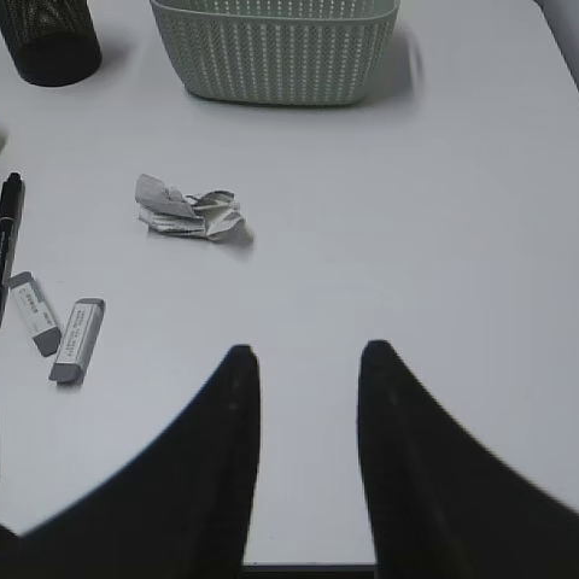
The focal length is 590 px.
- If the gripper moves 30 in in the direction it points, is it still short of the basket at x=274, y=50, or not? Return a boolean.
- false
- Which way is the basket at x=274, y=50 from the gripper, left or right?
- left
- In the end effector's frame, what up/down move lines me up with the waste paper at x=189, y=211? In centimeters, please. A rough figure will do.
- 6 cm down
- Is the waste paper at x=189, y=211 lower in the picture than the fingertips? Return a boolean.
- false
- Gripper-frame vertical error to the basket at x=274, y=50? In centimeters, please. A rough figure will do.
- 4 cm up
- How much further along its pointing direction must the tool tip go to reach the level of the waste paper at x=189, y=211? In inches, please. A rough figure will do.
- about 11 in
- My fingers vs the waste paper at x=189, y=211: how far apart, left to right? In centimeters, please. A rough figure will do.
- 8 cm left
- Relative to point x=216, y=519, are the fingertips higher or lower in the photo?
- higher
